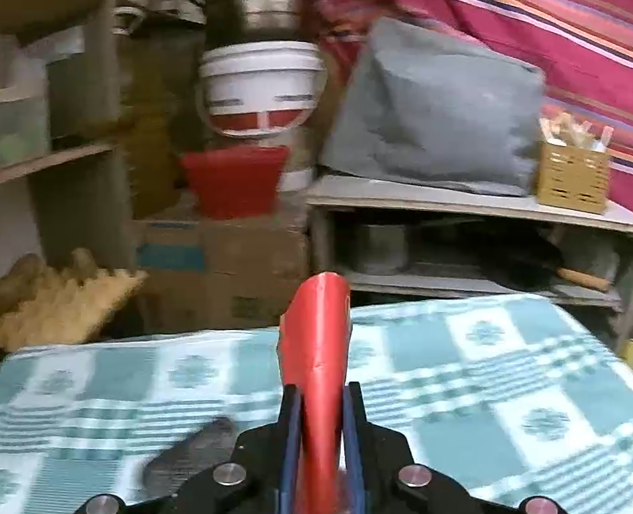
1. Based on this photo, what's the distance between the surface at column 470, row 175 and the surface at column 511, row 169?
0.090 m
2. Report the point-to-point distance between the surface at column 571, row 482 and the surface at column 510, row 47.
1.049 m
3. What's the depth to the surface at column 571, row 482?
0.229 m
4. Say the depth of the surface at column 511, row 169.
0.774 m
